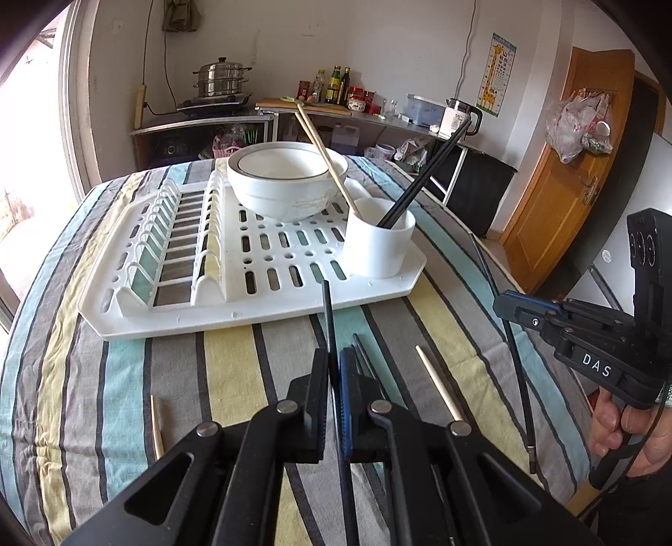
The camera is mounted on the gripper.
Q: Would you say the surface at column 376, row 423 or the surface at column 273, row 216 is farther from the camera?
A: The surface at column 273, row 216
Q: Between the surface at column 195, row 179 and the surface at column 298, row 503, which is at greater depth?
A: The surface at column 195, row 179
Q: What's the camera's distance to the surface at column 414, row 96?
A: 112.1 centimeters
